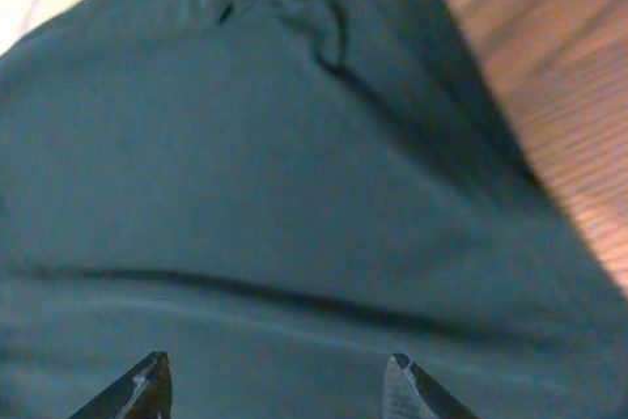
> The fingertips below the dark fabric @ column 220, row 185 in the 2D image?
yes
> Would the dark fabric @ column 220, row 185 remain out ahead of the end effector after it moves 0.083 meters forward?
yes
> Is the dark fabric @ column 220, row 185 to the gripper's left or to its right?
left
